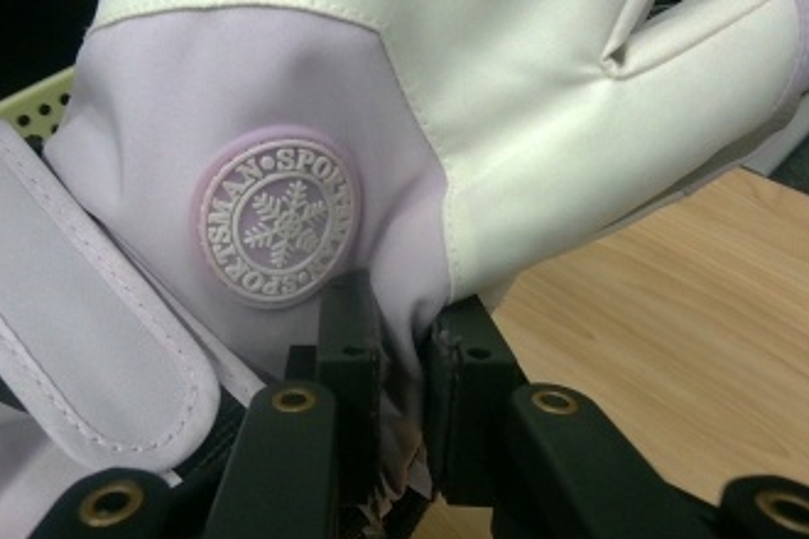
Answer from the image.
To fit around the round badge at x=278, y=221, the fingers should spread 2.5 centimetres.
